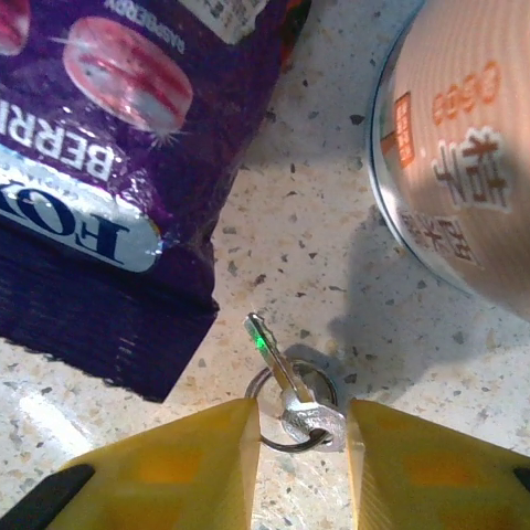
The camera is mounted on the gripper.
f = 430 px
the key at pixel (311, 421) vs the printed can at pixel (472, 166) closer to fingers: the key
